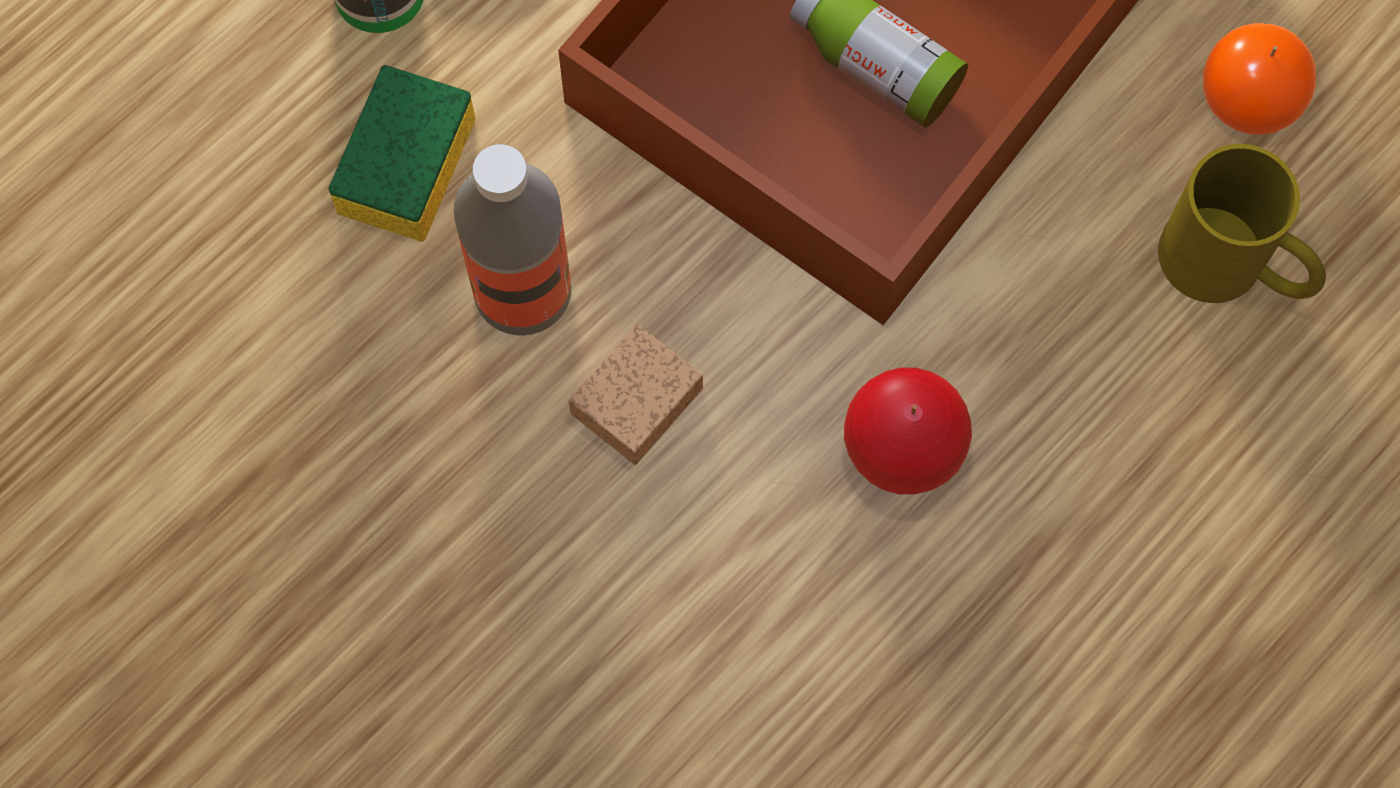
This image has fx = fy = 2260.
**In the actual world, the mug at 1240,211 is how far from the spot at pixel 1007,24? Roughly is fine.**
approx. 0.2 metres

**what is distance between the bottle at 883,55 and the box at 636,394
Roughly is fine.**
approx. 0.3 metres

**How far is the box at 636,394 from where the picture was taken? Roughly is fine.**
approx. 1.4 metres

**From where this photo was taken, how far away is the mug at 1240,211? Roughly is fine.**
approx. 1.5 metres

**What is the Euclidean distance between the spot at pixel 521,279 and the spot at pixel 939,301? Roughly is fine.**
approx. 0.3 metres

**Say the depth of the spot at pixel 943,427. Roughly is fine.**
approx. 1.4 metres

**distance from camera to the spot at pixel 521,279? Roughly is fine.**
approx. 1.4 metres

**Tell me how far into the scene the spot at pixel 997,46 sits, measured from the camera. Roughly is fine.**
approx. 1.5 metres

